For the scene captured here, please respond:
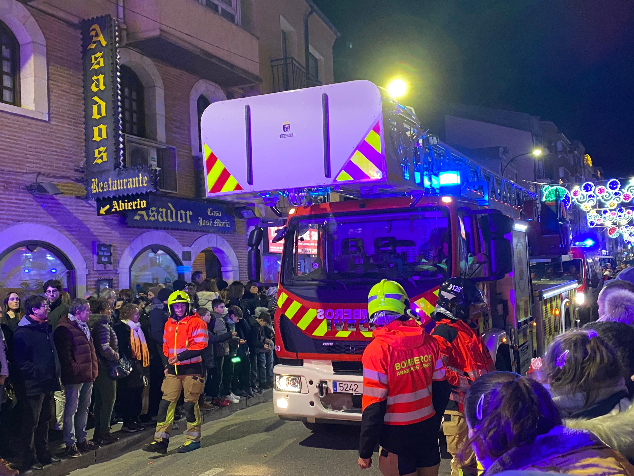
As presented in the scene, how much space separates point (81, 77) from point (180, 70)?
3.13m

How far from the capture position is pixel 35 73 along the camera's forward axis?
9922mm

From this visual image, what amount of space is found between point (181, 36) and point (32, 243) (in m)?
5.35

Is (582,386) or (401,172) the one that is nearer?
(582,386)

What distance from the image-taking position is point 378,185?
573cm

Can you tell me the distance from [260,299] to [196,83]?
6305 millimetres

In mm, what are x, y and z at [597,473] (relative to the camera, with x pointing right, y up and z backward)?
(766, -643, -1542)

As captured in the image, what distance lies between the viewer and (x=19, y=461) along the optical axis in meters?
5.98

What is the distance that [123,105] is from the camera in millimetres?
12164

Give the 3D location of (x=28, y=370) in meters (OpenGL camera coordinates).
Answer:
(-3.01, -1.39, -5.90)

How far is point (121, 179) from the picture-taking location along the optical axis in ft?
33.0

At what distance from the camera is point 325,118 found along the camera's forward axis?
561cm

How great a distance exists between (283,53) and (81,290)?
35.9ft

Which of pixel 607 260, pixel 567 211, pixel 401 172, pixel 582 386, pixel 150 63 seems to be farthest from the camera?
pixel 607 260

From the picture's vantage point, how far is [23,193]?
377 inches

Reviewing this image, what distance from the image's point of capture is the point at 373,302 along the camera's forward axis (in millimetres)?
3803

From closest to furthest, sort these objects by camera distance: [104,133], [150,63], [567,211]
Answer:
[104,133], [150,63], [567,211]

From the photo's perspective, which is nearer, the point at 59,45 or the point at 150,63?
the point at 59,45

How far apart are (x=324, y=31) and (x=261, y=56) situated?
6183mm

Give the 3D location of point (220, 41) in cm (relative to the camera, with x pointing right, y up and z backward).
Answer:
(-229, 464, -1338)

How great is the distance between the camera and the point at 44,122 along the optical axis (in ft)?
33.0

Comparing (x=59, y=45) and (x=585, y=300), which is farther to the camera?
(x=585, y=300)

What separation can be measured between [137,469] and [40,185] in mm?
5633
